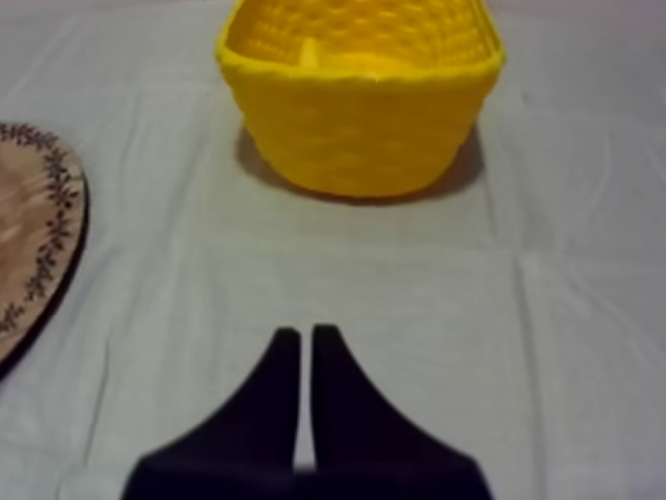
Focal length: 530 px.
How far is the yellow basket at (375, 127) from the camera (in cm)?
31.7
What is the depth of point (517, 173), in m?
0.38
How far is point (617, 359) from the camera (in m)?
0.28
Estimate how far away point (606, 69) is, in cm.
49.7
